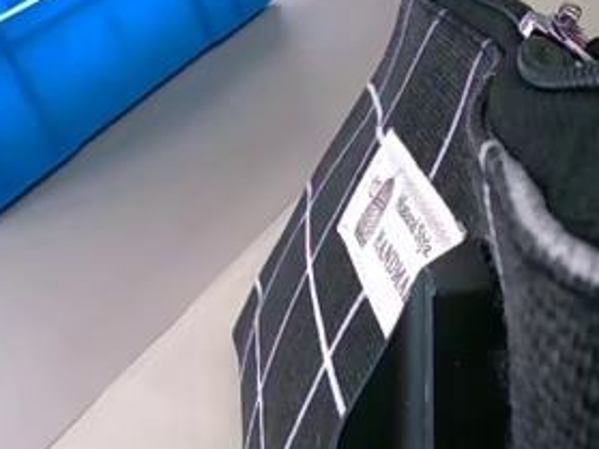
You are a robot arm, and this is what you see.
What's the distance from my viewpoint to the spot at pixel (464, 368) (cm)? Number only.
6.8
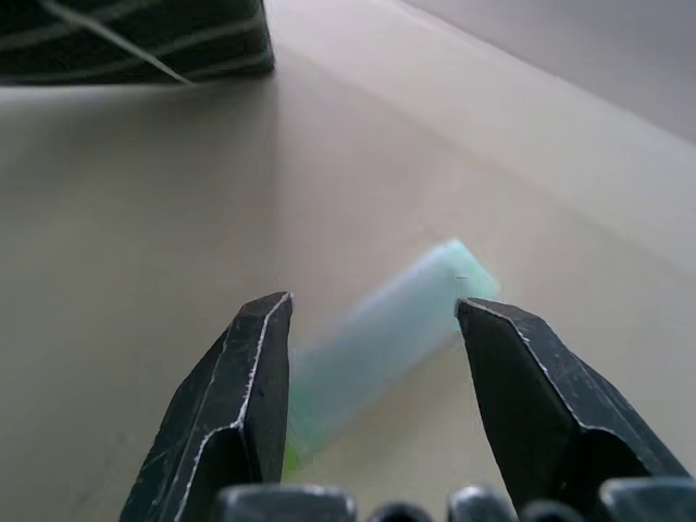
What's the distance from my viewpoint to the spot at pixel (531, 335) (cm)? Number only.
7.3
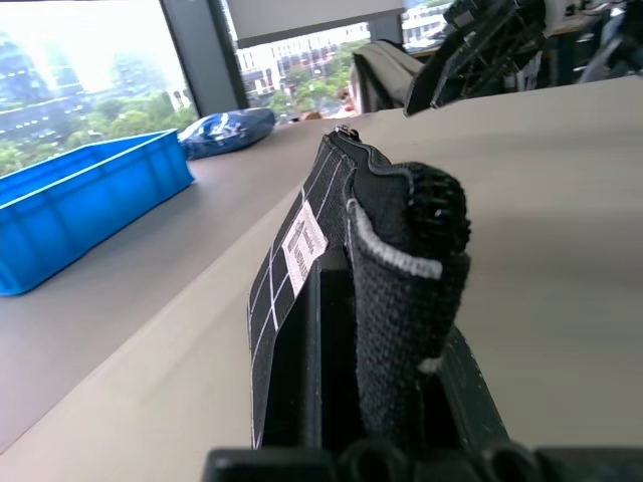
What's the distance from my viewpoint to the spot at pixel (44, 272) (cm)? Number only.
39.9
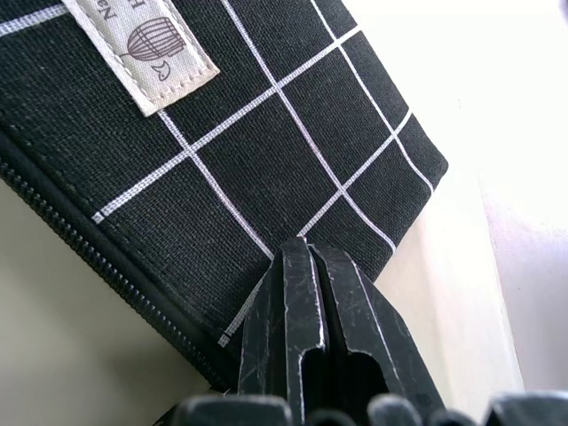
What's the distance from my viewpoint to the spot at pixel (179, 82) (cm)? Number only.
9.1
